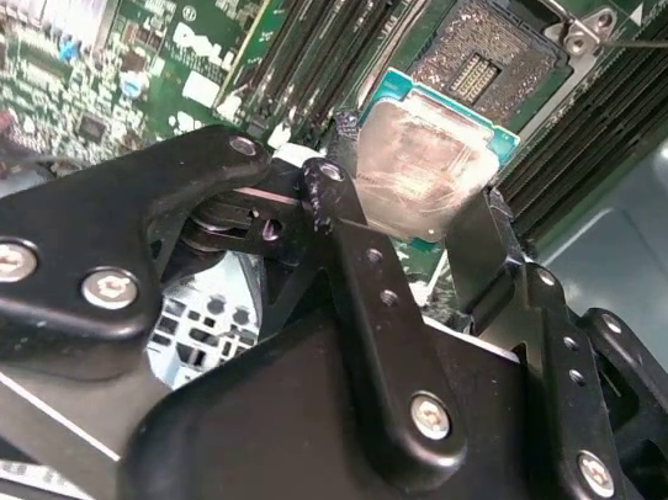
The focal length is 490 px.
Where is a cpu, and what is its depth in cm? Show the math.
Position in the image: (422, 166)
Endpoints: (358, 130), (472, 195)
Apparent size = √((472 − 358)² + (195 − 130)²) = 131 px
Real size ≈ 4.0 cm
Depth = focal length × real size ÷ apparent size = 490 × 4.0 ÷ 131 = 15.0 cm
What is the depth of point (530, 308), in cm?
10.4
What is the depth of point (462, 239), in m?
0.15
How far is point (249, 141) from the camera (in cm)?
10.8
